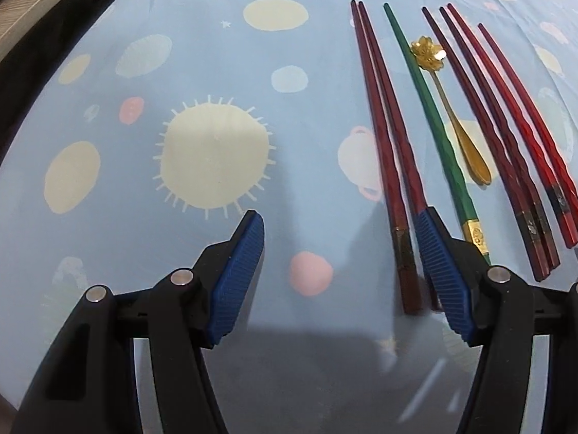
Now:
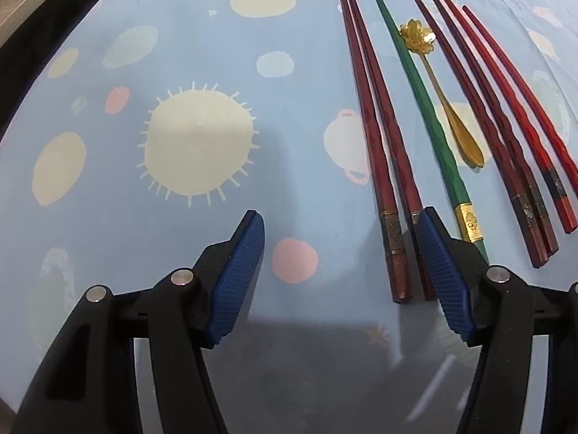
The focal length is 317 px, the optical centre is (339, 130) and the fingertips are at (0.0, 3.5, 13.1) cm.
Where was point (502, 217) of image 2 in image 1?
[507, 233]
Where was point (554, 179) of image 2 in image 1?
[557, 196]
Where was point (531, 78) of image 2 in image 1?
[538, 95]
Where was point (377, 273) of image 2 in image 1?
[387, 286]
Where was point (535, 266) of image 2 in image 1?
[537, 280]
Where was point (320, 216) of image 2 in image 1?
[334, 231]
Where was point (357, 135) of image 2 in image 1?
[370, 152]
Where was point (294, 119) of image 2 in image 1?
[309, 135]
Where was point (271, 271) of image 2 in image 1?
[286, 283]
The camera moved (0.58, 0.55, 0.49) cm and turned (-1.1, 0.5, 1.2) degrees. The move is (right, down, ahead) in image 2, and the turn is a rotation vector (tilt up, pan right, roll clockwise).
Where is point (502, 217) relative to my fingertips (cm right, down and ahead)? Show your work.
Match in image 1: (507, 233)
Lens distortion: too large to triangulate
Depth ≈ 14.0 cm
Right of the camera ≈ 8.2 cm
Down from the camera ≈ 4.4 cm
Offset = (right, down, depth) - fingertips = (8.2, 4.4, 14.0) - (0.0, 3.5, 13.1) = (8.2, 0.9, 0.9) cm
Is that point where the fingertips would close? no
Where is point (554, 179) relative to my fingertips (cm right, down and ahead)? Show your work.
Match in image 1: (557, 196)
Lens distortion: too large to triangulate
Depth ≈ 15.4 cm
Right of the camera ≈ 12.7 cm
Down from the camera ≈ 2.9 cm
Offset = (right, down, depth) - fingertips = (12.7, 2.9, 15.4) - (0.0, 3.5, 13.1) = (12.7, -0.6, 2.3) cm
Is that point where the fingertips would close? no
